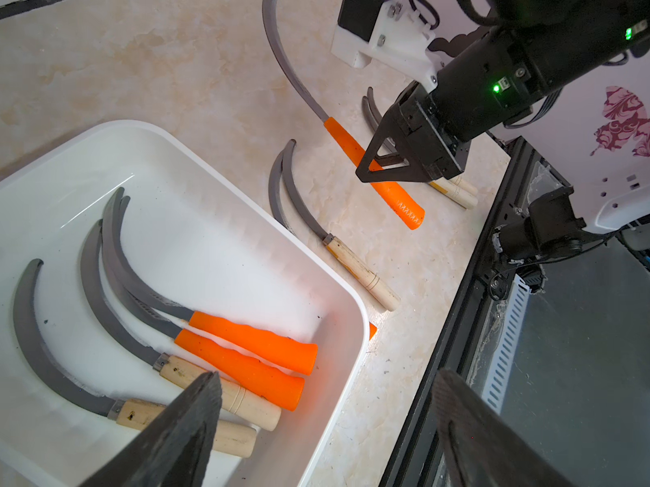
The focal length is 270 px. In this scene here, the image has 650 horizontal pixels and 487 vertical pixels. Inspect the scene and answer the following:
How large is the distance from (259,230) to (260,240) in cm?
1.6

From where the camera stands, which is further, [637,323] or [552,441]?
[637,323]

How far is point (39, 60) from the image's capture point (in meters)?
0.329

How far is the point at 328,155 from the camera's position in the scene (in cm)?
44.3

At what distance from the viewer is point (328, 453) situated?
32.0 cm

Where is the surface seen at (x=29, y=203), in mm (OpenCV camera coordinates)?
(-276, -35, 252)

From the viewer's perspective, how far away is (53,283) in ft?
0.887

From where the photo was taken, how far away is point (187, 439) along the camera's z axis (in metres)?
0.081

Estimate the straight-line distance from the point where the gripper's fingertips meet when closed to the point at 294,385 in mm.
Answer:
227

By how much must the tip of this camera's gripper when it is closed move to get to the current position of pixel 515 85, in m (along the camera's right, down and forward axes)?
(0.123, -0.142, 0.076)

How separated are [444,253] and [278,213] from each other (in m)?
0.290

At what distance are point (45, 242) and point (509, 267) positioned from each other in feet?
2.132

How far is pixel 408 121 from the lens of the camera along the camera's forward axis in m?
0.195

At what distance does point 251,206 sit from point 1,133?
0.287m

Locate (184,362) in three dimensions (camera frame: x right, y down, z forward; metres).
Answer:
(-0.140, 0.111, 0.275)

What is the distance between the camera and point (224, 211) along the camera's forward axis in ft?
1.041

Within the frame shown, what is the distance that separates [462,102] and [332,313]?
247 mm

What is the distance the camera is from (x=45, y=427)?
0.234m

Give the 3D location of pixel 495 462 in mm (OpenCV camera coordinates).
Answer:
(39, 47, 65)

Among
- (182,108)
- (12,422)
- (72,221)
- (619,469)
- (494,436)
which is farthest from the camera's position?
(619,469)

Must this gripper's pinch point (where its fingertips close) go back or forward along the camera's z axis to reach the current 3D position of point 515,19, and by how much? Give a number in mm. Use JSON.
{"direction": "forward", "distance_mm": 52}

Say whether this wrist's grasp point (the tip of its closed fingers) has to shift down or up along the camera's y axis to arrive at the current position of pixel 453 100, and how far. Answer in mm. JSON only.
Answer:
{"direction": "up", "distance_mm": 145}

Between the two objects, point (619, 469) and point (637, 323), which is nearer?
point (619, 469)

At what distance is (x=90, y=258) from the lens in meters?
0.280

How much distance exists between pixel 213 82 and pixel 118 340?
0.348 m

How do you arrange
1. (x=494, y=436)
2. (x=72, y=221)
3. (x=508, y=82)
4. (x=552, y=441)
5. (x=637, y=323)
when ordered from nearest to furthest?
(x=494, y=436)
(x=508, y=82)
(x=72, y=221)
(x=552, y=441)
(x=637, y=323)

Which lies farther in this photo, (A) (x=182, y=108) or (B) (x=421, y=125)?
(A) (x=182, y=108)
